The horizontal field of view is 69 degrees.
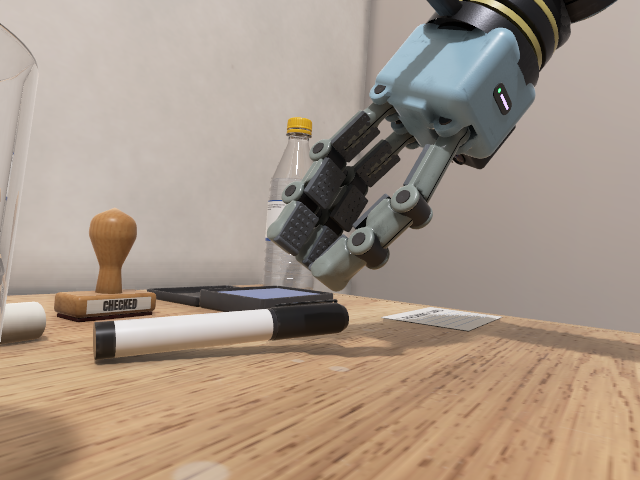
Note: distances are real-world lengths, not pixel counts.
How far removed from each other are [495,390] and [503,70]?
15.3cm

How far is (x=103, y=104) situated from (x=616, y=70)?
0.716 metres

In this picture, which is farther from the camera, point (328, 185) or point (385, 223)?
point (328, 185)

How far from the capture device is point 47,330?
10.81 inches

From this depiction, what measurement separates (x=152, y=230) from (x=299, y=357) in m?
0.340

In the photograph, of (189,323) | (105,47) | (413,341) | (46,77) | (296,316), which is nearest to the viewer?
(189,323)

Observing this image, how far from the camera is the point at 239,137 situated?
2.110 feet

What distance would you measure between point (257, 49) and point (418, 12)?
1.267 ft

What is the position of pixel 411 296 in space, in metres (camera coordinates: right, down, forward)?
(0.169, 0.104, 0.863)

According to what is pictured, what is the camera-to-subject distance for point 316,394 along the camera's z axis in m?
0.191

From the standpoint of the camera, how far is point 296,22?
73.8 centimetres

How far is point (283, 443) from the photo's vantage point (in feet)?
0.466

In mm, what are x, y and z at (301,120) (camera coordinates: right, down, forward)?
(-23, -146, 571)

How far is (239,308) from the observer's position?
38.0 centimetres

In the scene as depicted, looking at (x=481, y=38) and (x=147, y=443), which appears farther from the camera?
(x=481, y=38)

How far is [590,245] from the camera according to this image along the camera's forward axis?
713 millimetres

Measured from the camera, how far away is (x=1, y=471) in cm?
11.4

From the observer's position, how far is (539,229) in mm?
752

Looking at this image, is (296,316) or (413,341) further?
(413,341)

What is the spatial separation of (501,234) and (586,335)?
0.395 metres

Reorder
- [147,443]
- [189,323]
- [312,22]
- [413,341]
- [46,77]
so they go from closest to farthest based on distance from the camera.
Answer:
[147,443], [189,323], [413,341], [46,77], [312,22]

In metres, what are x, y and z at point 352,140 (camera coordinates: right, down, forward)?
(0.019, -0.057, 0.269)

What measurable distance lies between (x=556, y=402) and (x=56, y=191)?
438mm
